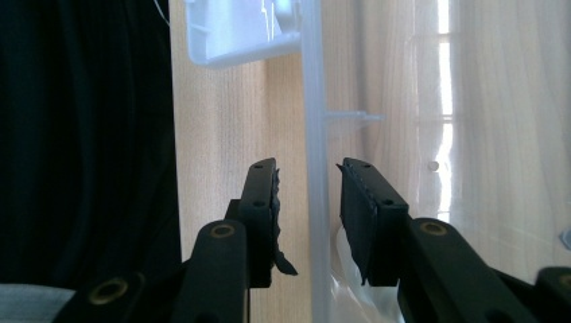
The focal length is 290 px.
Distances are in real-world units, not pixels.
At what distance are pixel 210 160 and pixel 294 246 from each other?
0.248 feet

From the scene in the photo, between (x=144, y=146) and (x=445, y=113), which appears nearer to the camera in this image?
(x=445, y=113)

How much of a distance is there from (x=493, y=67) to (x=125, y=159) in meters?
0.244

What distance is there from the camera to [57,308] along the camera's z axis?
0.669 ft

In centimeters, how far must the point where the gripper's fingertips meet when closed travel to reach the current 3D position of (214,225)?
4.8

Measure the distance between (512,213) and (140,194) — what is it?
0.824 ft

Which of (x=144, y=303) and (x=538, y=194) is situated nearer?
(x=144, y=303)

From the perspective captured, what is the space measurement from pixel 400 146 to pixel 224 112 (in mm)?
110

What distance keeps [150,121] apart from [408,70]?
18.0 cm

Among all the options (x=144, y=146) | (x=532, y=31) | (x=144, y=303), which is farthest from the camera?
(x=144, y=146)

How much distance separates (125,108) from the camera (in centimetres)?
19.9

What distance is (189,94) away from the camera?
0.185 meters

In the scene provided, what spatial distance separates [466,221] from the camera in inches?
6.88

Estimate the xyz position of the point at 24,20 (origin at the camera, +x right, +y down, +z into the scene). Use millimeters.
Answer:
(-144, -78, 161)

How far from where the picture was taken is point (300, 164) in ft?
0.593

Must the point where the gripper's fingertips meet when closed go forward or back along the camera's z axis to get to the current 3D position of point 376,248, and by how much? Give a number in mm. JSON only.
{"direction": "back", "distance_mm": 37}

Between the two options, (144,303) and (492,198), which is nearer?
(144,303)

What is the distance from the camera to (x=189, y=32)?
0.113m

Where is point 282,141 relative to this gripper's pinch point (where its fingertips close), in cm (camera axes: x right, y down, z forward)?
(-1.0, -2.1, 6.9)

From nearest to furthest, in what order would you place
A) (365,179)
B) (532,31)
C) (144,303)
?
(144,303), (365,179), (532,31)

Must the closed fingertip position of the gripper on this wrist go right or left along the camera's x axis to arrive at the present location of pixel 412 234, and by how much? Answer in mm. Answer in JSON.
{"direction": "right", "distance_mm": 21}

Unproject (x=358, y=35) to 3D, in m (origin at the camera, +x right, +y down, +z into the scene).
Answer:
(0.045, -0.076, 0.175)

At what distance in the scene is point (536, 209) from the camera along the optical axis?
172 millimetres

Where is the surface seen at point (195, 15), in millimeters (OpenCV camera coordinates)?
(-34, -57, 113)

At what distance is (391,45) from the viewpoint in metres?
0.174

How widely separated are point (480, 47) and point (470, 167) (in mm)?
71

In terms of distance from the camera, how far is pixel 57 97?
170 mm
